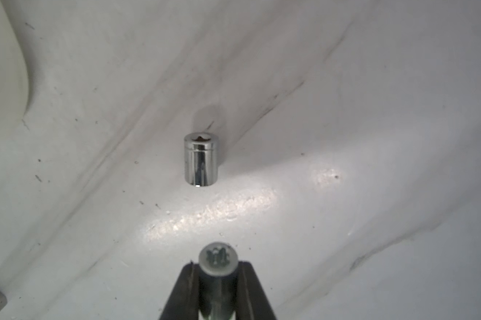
the short socket at [201, 144] broader than 1.1 inches
Yes or no?
Answer:
No
I'd like the distance from the camera to the short socket at [201, 144]. Answer in inches. Reply in plain English.
Answer:
The camera sees the short socket at [201, 144] at a depth of 4.4 inches.
how long the short socket at [201, 144] in real life
Answer in inches. Reply in plain English.
Answer:
The estimated length of the short socket at [201, 144] is 1.0 inches.
